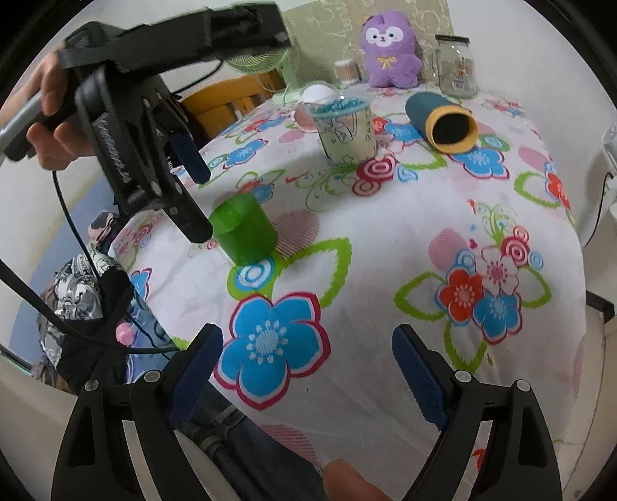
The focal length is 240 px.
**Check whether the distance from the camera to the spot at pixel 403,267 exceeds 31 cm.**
no

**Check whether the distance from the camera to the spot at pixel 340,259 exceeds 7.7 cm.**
yes

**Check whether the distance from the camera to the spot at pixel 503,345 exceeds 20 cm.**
no

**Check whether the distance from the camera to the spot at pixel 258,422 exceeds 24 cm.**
no

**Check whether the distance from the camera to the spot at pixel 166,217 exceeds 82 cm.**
no

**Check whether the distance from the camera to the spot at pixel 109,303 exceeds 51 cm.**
yes

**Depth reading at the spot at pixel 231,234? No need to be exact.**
18 cm

